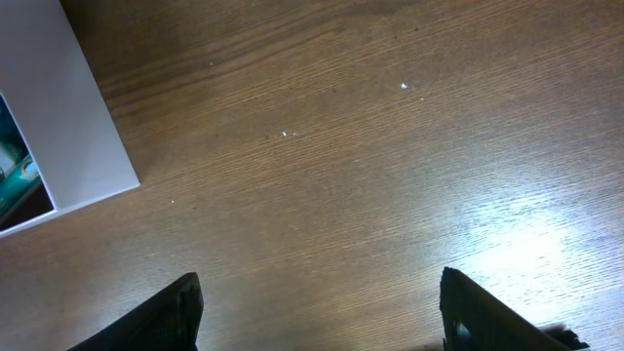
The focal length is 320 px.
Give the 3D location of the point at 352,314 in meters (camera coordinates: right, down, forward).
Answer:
(0.041, 0.134, 0.302)

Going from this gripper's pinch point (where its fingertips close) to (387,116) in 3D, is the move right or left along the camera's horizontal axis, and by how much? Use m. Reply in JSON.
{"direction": "right", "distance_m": 0.067}

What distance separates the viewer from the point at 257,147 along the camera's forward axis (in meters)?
0.283

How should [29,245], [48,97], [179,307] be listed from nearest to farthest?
[179,307], [48,97], [29,245]

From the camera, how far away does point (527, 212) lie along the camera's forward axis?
0.274 meters

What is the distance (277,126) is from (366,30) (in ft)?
0.356

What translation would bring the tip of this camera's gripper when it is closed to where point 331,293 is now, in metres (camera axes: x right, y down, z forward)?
(0.022, 0.079, 0.206)

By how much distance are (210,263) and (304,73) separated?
0.651 ft

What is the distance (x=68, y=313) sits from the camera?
0.327 meters

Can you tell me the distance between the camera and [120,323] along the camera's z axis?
0.214 ft

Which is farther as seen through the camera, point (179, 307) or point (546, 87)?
point (546, 87)

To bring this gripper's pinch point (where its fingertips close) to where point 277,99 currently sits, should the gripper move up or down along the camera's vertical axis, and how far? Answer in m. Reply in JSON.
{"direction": "up", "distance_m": 0.100}

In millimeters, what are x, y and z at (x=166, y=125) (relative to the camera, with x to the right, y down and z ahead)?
(-130, -45, 287)

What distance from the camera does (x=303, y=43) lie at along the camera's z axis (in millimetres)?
266

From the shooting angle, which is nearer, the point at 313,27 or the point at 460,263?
the point at 313,27

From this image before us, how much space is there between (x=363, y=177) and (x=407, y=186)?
0.039 meters

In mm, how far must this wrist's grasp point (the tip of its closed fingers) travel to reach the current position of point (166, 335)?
40

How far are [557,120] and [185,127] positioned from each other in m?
0.318

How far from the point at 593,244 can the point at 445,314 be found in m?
0.277

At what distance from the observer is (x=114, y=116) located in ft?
0.948

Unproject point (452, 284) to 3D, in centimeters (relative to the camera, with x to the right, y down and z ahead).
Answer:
(3.9, 3.0, 8.6)

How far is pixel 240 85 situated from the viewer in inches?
10.84

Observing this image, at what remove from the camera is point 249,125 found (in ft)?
0.920

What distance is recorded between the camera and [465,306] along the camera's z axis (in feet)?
0.257

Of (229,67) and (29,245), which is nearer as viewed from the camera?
(229,67)

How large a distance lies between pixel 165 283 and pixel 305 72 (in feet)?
0.799

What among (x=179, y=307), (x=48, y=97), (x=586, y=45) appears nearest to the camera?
(x=179, y=307)
